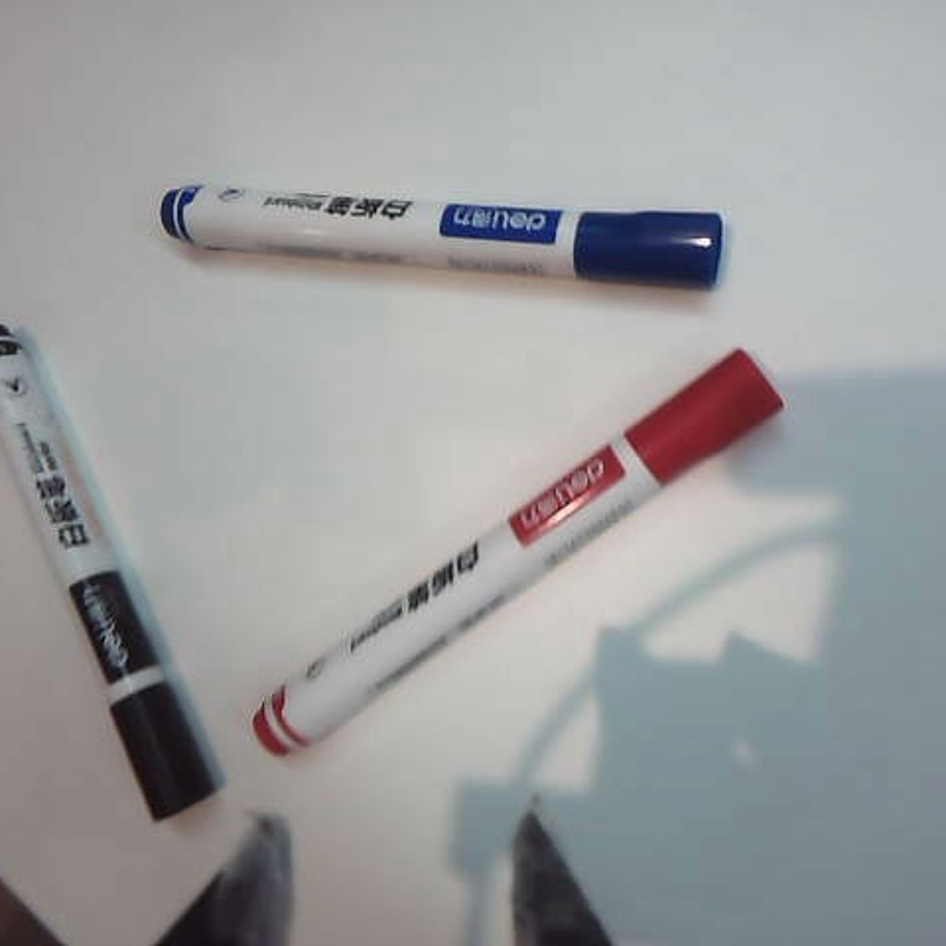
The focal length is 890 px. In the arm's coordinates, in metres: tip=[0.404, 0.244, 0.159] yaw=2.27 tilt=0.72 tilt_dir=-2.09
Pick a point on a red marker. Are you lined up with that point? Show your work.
Red marker: at (730, 399)
Going straight down, the gripper lands at: (603, 692)
Error right in the picture ≈ 0.029 m
Error up in the picture ≈ 0.064 m
Picture right, in the arm's axes = (cos(yaw), sin(yaw)) = (cos(2.27), sin(2.27)) = (-0.644, 0.765)
Picture up, in the arm's axes = (-sin(yaw), cos(yaw)) = (-0.765, -0.644)
Move = error right × picture right + error up × picture up = 0.029 × (-0.644, 0.765) + 0.064 × (-0.765, -0.644) = (-0.068, -0.019) m
Target = tip + move = (0.404, 0.244) + (-0.068, -0.019) = (0.336, 0.225) m
Distance to move = √((-0.068)² + (-0.019)²) = 0.071 m
Lined up (within 0.02 m)? 0.071 ≥ 0.02, so no
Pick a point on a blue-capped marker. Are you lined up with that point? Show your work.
Blue-capped marker: at (665, 247)
Going straight down, the gripper lands at: (603, 692)
Error right in the picture ≈ 0.017 m
Error up in the picture ≈ 0.098 m
Picture right, in the arm's axes = (cos(yaw), sin(yaw)) = (cos(2.27), sin(2.27)) = (-0.644, 0.765)
Picture up, in the arm's axes = (-sin(yaw), cos(yaw)) = (-0.765, -0.644)
Move = error right × picture right + error up × picture up = 0.017 × (-0.644, 0.765) + 0.098 × (-0.765, -0.644) = (-0.086, -0.050) m
Target = tip + move = (0.404, 0.244) + (-0.086, -0.050) = (0.318, 0.194) m
Distance to move = √((-0.086)² + (-0.050)²) = 0.099 m
Lined up (within 0.02 m)? 0.099 ≥ 0.02, so no
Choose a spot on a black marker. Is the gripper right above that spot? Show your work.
Black marker: at (160, 743)
Going straight down, the gripper lands at: (603, 692)
Error right in the picture ≈ -0.110 m
Error up in the picture ≈ -0.017 m
Picture right, in the arm's axes = (cos(yaw), sin(yaw)) = (cos(2.27), sin(2.27)) = (-0.644, 0.765)
Picture up, in the arm's axes = (-sin(yaw), cos(yaw)) = (-0.765, -0.644)
Move = error right × picture right + error up × picture up = -0.110 × (-0.644, 0.765) + (-0.017) × (-0.765, -0.644) = (0.084, -0.073) m
Target = tip + move = (0.404, 0.244) + (0.084, -0.073) = (0.488, 0.171) m
Distance to move = √(0.084² + (-0.073)²) = 0.111 m
Lined up (within 0.02 m)? 0.111 ≥ 0.02, so no
